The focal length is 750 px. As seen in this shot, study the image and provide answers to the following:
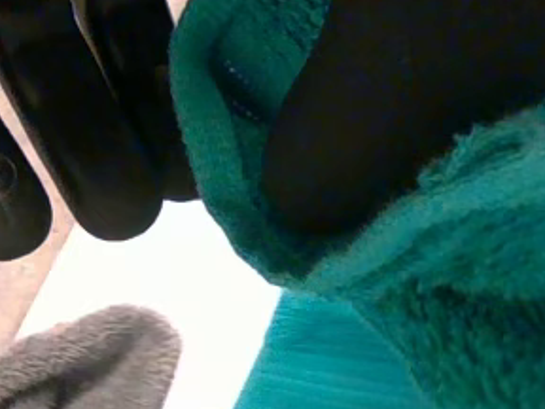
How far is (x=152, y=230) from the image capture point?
463 mm

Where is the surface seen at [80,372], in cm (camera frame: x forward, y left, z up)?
(32.7, 8.7, -7.6)

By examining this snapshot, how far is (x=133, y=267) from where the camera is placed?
45.7 centimetres

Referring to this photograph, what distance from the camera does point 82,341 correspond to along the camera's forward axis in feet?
1.071

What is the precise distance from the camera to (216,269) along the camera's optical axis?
365mm

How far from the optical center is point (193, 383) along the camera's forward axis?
32.2 cm

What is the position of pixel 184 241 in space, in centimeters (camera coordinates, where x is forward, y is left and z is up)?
(41.5, 5.0, -2.1)

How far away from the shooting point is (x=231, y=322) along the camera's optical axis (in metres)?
0.327

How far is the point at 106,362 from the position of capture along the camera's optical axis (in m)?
0.333

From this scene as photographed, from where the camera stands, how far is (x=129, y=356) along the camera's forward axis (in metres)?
0.337

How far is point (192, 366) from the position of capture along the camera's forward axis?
33.1 centimetres

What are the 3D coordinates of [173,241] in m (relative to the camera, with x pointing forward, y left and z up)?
(0.427, 0.058, -0.022)

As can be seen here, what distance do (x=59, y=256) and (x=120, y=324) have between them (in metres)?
0.316
